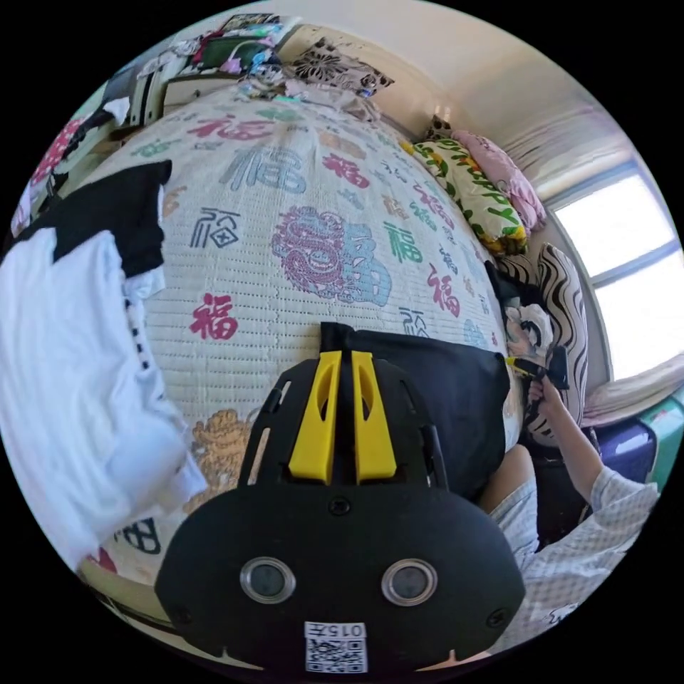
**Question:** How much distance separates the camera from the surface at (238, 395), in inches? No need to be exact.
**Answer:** 6 inches.

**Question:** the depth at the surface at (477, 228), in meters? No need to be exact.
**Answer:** 0.73 meters.

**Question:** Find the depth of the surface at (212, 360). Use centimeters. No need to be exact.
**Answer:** 15 centimeters.

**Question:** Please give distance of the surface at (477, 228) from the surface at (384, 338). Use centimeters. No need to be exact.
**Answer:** 95 centimeters.

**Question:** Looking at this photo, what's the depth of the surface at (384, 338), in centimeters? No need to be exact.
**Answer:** 25 centimeters.

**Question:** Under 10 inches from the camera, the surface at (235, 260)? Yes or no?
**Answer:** Yes.

